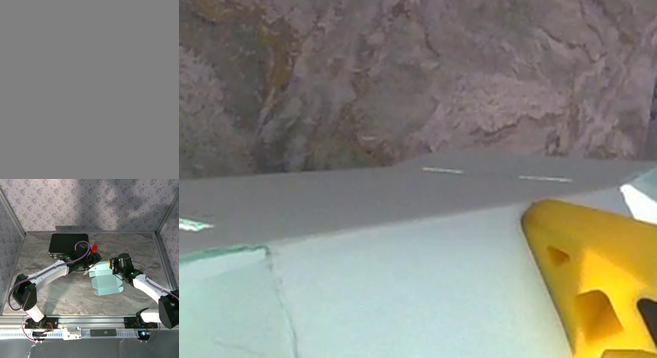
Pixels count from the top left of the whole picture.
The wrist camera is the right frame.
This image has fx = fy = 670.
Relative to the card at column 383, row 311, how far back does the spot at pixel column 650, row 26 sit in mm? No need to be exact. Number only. 439
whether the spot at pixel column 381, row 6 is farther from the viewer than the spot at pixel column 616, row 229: yes
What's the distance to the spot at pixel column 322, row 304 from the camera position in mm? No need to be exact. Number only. 114
